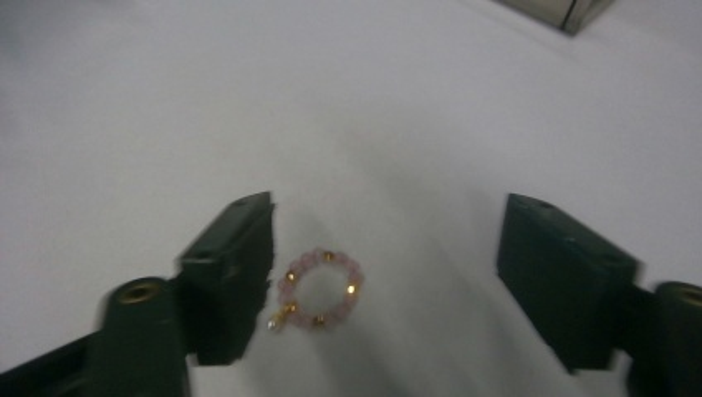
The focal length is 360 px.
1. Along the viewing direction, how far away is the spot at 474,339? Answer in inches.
4.3 in
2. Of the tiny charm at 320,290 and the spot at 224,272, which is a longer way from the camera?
the tiny charm at 320,290
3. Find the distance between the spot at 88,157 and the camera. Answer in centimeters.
15.7 cm
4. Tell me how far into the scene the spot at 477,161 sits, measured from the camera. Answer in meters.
0.141 m
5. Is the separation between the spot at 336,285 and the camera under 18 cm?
yes
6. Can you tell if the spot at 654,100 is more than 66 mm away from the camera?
yes
